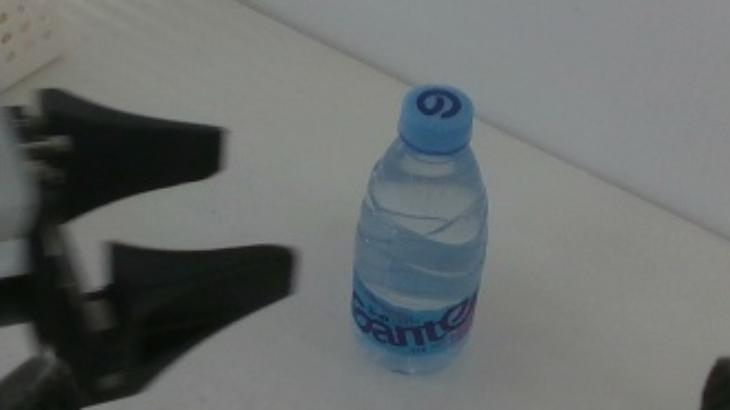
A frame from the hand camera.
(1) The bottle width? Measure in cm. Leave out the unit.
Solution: 5.9
